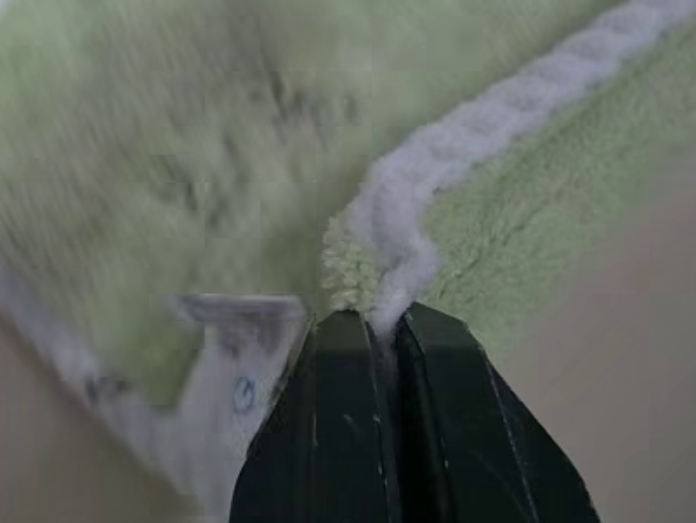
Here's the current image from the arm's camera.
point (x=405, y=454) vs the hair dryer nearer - Hair dryer not visible
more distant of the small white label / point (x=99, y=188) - Point (x=99, y=188)
